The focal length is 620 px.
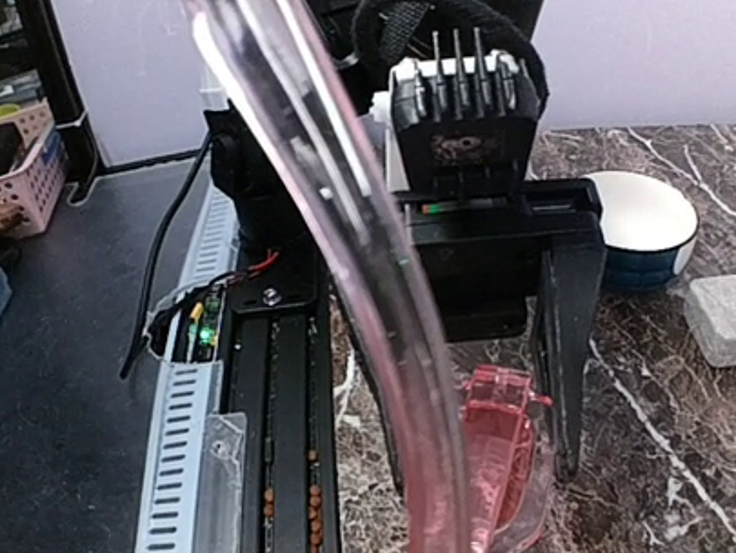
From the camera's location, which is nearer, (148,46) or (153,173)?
(148,46)

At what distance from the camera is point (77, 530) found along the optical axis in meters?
0.348

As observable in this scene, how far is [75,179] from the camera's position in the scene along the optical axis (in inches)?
27.73

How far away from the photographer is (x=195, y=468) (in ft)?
1.243

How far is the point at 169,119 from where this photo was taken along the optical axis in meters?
0.707

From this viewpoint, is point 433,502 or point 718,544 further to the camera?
point 718,544

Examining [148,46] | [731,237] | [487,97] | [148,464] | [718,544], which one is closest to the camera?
[487,97]

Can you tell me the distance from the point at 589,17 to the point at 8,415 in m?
0.715

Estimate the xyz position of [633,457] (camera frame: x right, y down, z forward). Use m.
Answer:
(0.165, 0.111, 0.352)

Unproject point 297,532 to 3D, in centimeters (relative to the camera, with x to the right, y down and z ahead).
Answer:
(-4.3, 14.9, 34.3)

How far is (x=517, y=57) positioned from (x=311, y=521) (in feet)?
0.974

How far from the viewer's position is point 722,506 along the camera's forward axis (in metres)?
0.315

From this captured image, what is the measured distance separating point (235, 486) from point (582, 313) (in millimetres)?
258

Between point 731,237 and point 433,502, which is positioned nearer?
point 433,502

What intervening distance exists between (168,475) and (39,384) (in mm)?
161

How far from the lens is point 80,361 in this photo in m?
0.469

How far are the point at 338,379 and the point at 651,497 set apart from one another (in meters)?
0.224

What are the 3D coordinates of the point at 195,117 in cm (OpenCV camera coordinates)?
(-20.5, -19.1, 71.0)

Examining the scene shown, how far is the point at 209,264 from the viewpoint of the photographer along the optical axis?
546 millimetres

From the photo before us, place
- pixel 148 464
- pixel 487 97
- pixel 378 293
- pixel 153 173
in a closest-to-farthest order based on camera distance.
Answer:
pixel 378 293 < pixel 487 97 < pixel 148 464 < pixel 153 173

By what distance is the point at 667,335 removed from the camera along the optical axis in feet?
1.400

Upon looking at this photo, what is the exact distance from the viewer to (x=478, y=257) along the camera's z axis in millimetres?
212

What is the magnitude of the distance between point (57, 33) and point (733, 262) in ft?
2.393
